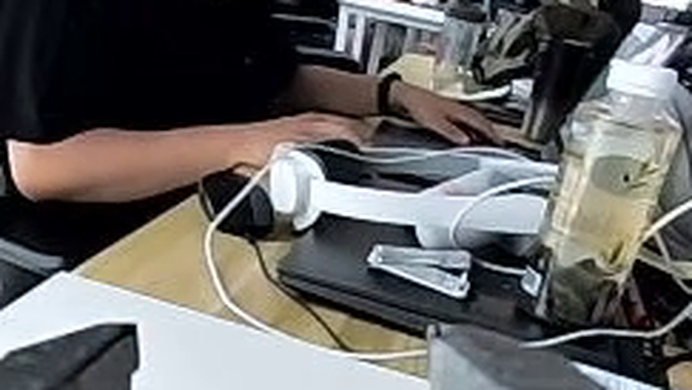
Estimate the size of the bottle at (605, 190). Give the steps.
Real size: about 17.8 cm
Edges: (562, 322), (647, 66)
Apparent size = sqrt((647 - 562)^2 + (322 - 66)^2) = 270 px
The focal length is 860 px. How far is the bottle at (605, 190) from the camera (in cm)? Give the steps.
Distance = focal length * real size / apparent size = 860 * 17.8 / 270 = 56.7 cm
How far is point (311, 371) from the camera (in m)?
0.530
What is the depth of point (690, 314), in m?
0.661
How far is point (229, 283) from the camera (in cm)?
64.2
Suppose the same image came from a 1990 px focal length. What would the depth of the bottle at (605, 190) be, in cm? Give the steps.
Distance = focal length * real size / apparent size = 1990 * 17.8 / 270 = 131.2 cm
